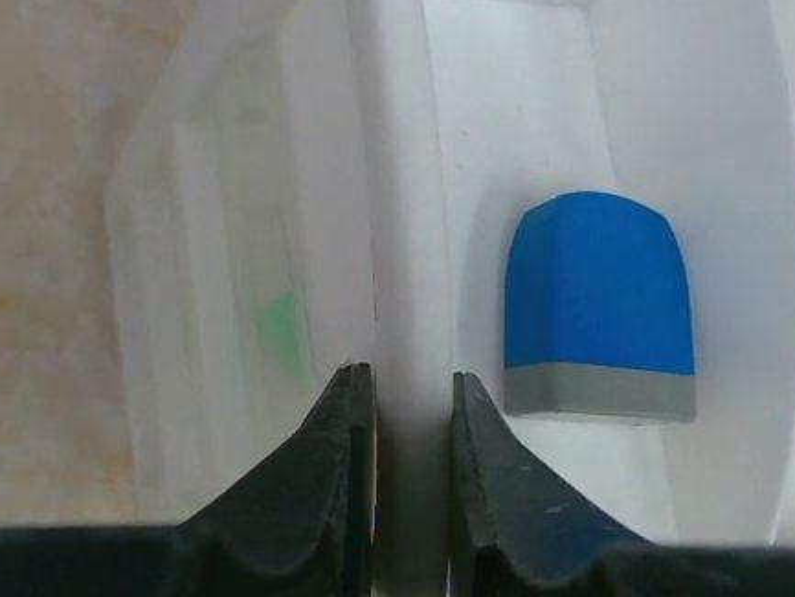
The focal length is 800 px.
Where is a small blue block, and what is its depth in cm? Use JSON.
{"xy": [599, 315], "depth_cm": 17.0}
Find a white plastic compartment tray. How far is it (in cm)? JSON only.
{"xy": [761, 39], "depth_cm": 17.1}
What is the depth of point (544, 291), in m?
0.170
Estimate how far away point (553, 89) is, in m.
0.200
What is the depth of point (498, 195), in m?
0.187
